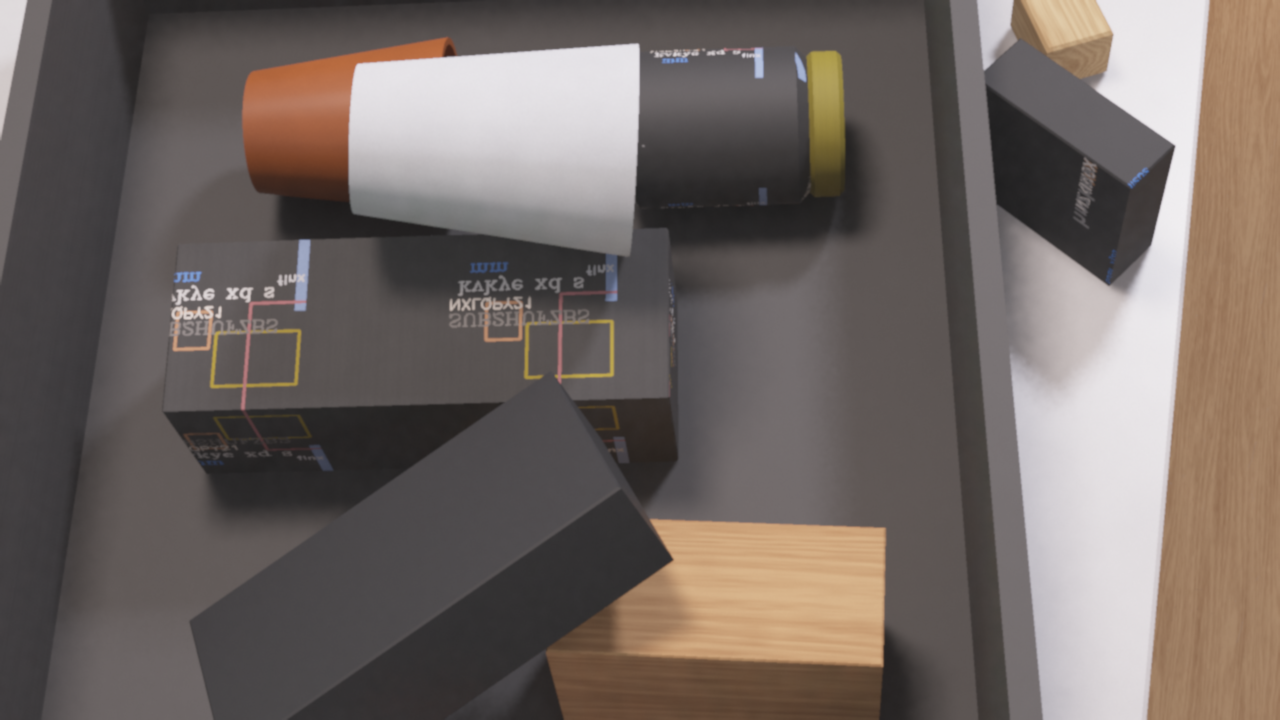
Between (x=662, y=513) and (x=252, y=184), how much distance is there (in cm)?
26.0

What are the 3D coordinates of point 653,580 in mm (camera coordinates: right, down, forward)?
(5, 81, 806)

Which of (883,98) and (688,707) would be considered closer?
(688,707)

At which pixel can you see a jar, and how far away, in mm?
(739,127), 936 mm

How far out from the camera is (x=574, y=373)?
87.1cm

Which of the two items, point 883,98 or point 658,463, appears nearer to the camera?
point 658,463

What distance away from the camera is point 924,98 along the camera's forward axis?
3.328 ft

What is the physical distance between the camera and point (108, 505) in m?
0.936

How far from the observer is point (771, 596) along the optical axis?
80.0cm

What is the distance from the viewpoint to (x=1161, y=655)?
5.904 feet

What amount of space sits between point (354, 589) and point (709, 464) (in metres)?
0.198

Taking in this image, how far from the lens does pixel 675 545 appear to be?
2.667ft

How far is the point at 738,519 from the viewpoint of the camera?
2.992 feet

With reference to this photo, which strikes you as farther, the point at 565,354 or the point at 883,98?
the point at 883,98

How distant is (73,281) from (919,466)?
1.221 ft

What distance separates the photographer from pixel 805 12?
1.045m

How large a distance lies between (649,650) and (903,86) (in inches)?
13.63

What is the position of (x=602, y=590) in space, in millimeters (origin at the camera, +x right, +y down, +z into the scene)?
(-13, 81, 767)
